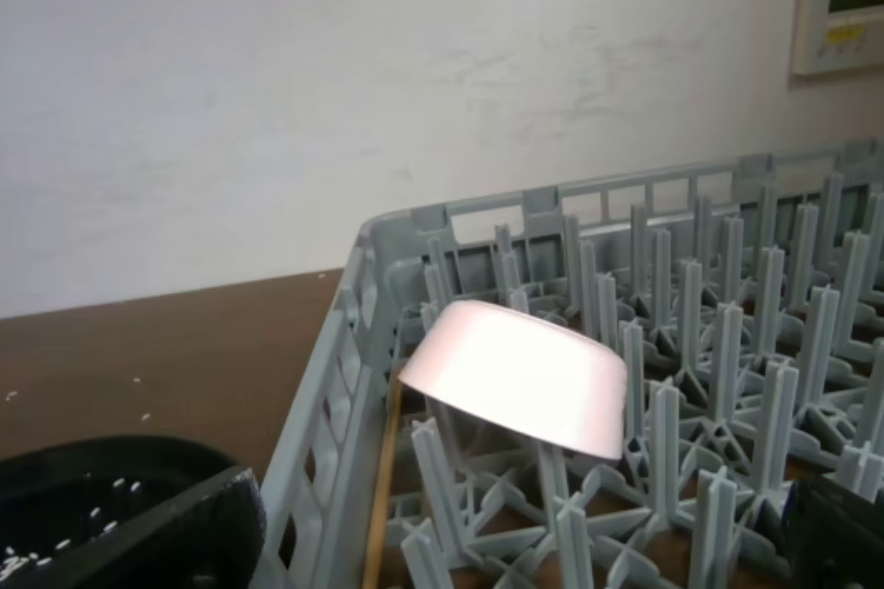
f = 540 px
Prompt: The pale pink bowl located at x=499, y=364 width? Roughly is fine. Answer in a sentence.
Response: The estimated width of the pale pink bowl located at x=499, y=364 is 2 in.

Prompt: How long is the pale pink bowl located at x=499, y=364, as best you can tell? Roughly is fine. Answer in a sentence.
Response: The longest visible dimension of the pale pink bowl located at x=499, y=364 is 4 in.

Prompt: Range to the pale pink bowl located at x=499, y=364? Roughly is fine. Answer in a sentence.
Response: The pale pink bowl located at x=499, y=364 appears at a camera distance of 9 in.

